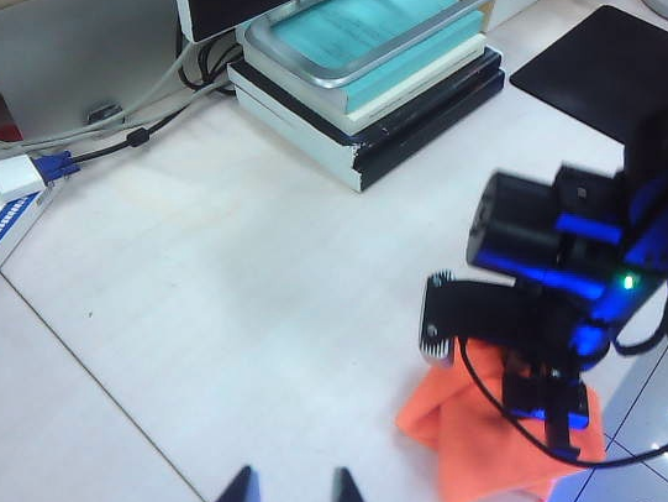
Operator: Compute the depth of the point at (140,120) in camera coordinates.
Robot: I'd say 65.0 centimetres.
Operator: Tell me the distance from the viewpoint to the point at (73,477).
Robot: Roughly 42.9 centimetres from the viewpoint.
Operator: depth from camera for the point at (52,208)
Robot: 58.9 centimetres, roughly.
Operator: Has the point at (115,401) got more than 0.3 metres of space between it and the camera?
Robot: Yep.
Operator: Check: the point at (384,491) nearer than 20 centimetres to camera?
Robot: Nope.
